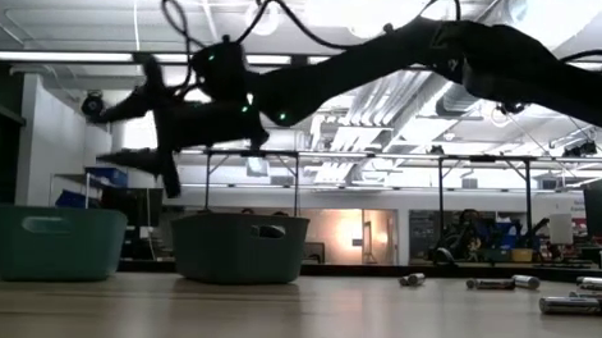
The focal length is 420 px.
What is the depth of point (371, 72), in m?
0.508
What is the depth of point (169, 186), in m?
0.560
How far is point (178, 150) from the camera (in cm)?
54.1
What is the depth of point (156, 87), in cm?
48.8
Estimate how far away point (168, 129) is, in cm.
54.5
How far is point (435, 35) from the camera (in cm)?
47.1
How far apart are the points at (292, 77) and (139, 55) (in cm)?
18.4
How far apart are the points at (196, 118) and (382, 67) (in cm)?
23.9
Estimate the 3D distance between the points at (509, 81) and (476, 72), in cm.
3.4
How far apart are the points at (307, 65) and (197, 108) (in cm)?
15.0
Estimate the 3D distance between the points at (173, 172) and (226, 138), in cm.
9.0
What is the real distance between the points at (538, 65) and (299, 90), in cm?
25.6
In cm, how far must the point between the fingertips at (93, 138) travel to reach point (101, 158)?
2.5
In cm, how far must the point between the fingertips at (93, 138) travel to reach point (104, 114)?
3.8
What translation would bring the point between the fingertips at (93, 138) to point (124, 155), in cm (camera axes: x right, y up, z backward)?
3.2, -1.8, -1.8
